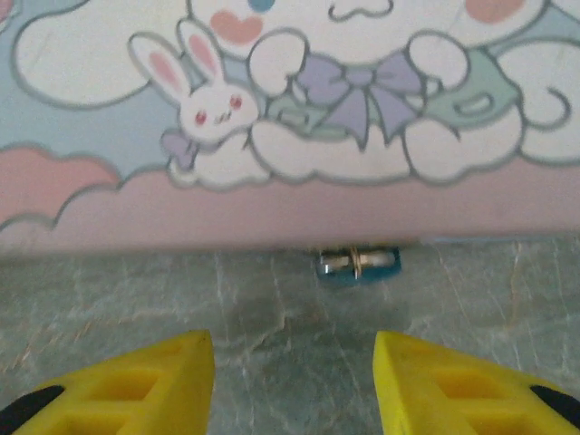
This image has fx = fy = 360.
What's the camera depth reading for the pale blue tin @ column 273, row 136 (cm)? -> 6.0 centimeters
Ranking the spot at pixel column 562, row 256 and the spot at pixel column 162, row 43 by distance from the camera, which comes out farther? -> the spot at pixel column 562, row 256
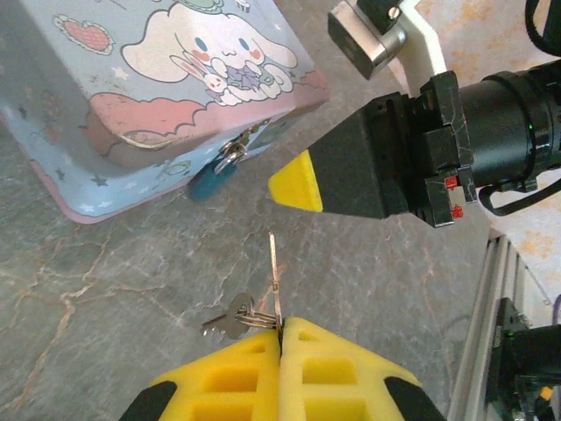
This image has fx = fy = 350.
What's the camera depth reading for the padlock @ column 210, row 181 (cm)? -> 20.5 centimeters
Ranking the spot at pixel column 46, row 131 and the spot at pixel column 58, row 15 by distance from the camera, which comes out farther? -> the spot at pixel column 46, row 131
